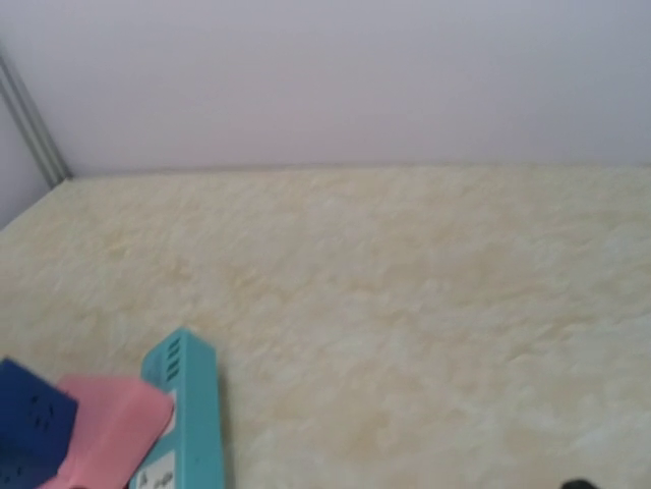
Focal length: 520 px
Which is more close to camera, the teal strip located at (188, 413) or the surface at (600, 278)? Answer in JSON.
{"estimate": "teal strip located at (188, 413)"}
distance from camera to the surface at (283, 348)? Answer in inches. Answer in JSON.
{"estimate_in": 15.4}
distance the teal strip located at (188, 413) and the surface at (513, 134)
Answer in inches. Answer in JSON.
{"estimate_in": 16.1}
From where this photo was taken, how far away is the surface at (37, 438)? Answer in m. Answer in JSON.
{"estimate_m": 0.276}
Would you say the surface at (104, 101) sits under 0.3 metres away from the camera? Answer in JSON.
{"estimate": false}
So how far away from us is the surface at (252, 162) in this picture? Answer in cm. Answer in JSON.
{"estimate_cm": 68.3}
